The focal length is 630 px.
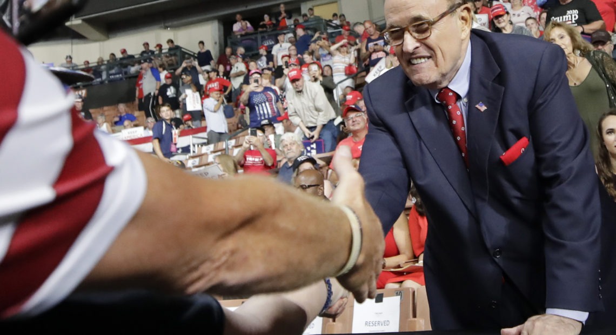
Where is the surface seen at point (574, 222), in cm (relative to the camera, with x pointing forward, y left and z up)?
(175, -74, -15)

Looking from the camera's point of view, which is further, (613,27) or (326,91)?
(326,91)

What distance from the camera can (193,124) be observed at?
13070 millimetres

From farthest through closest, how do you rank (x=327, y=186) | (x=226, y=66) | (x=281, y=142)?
(x=226, y=66) → (x=281, y=142) → (x=327, y=186)

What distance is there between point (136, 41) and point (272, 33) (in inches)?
246

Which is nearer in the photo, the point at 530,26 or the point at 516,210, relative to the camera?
the point at 516,210

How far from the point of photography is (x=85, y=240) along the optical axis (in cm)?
65

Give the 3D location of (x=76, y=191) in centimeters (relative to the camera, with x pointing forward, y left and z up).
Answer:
(62, 23, -2)

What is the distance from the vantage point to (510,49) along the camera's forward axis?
1.94 meters

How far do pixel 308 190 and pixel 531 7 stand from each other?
4922 mm

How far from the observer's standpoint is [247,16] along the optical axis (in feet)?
64.8

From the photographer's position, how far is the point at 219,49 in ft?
64.3

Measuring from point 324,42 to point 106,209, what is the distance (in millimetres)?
11418

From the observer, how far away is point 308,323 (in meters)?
1.39

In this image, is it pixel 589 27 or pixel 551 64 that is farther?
pixel 589 27

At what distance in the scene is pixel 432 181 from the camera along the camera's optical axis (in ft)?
6.49

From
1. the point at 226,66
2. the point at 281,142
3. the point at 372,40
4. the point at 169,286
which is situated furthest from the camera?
the point at 226,66

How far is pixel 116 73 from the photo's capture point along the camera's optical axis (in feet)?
59.8

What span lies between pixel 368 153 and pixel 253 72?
31.2ft

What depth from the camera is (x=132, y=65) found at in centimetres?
1816

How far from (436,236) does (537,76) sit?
617 mm

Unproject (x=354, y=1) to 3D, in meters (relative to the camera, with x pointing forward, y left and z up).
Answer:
(17.78, -1.31, 4.72)

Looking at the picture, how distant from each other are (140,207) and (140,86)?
16.3m
